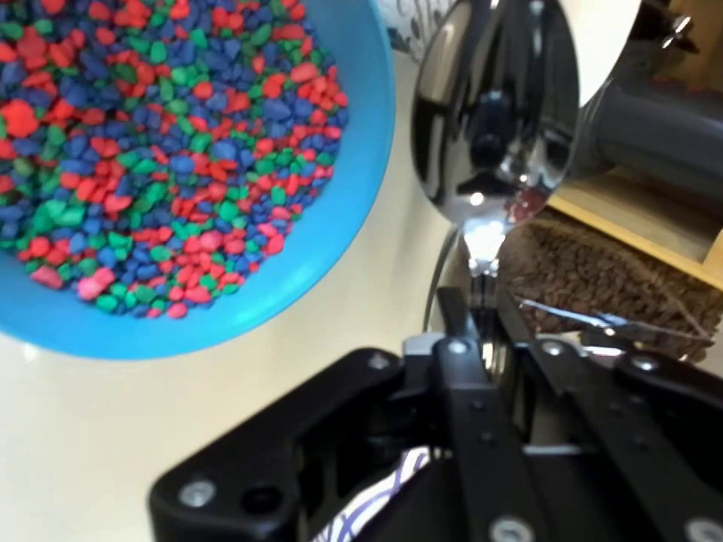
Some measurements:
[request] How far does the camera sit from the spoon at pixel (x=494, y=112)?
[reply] Roughly 141 millimeters.
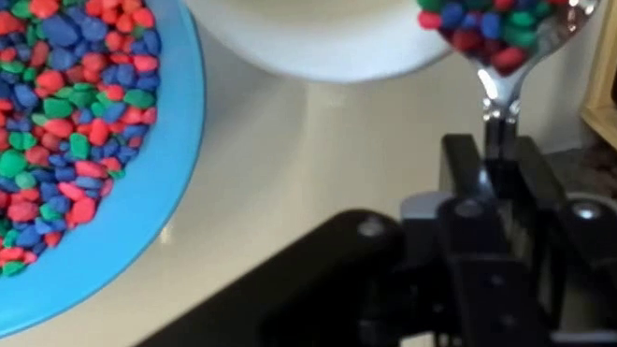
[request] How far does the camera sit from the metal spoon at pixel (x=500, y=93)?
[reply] Roughly 154 millimeters.
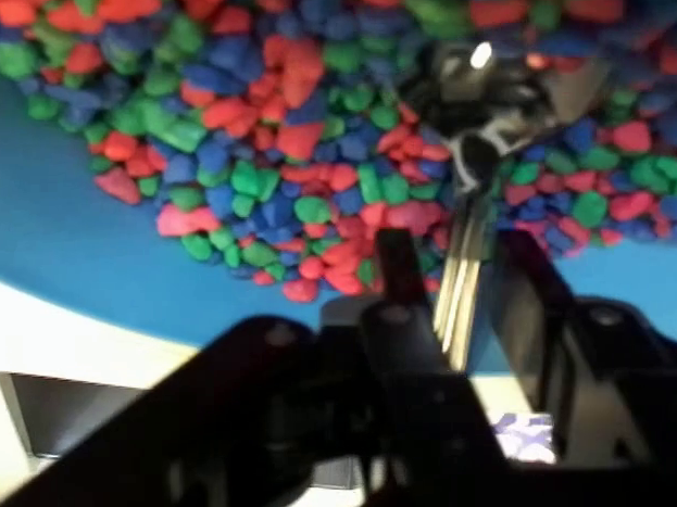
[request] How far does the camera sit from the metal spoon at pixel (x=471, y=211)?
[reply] Roughly 164 millimeters.
